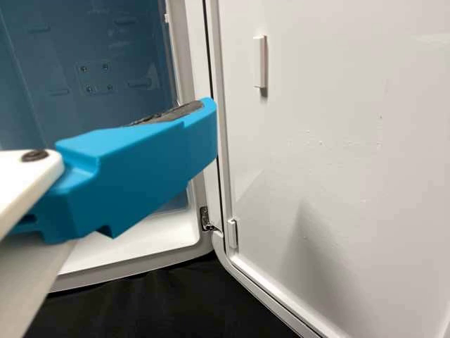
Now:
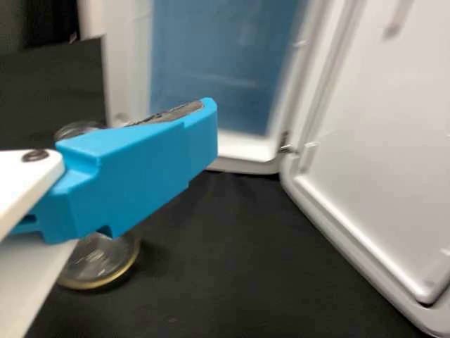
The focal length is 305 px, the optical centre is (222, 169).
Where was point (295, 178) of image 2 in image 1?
[231, 258]
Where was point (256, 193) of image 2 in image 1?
[194, 289]
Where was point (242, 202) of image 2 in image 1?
[179, 310]
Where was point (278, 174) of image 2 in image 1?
[213, 251]
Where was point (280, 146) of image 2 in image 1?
[203, 224]
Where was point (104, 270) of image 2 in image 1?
out of view
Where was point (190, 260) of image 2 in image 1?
out of view
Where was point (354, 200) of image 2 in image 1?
[298, 282]
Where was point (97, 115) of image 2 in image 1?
out of view
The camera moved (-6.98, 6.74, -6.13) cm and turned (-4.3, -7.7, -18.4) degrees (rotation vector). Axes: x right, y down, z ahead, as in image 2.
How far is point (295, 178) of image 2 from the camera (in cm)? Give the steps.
In image 1: (231, 258)
Lens distortion: small
With the camera's turn undone = (231, 258) rotated by (4.3, 7.7, 18.4) degrees = (246, 239)
Shift in y = 239 - 178 = 61 px
Pixels from centre = 239 - 169 = 70 px
Depth = (focal length * move down - pixels from centre * move ahead) / shift = (305 * 6.74 - 70 * (-6.13)) / 61 = (2055.7 - (-429.1)) / 61 = 2484.8 / 61 = 40.7 cm
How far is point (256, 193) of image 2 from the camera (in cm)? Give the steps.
In image 1: (194, 289)
Lens distortion: small
With the camera's turn undone = (194, 289) rotated by (4.3, 7.7, 18.4) degrees = (203, 255)
Shift in y = 255 - 193 = 62 px
Pixels from centre = 255 - 169 = 86 px
Depth = (focal length * move down - pixels from centre * move ahead) / shift = (305 * 6.74 - 86 * (-6.13)) / 62 = (2055.7 - (-527.18)) / 62 = 2582.88 / 62 = 41.7 cm
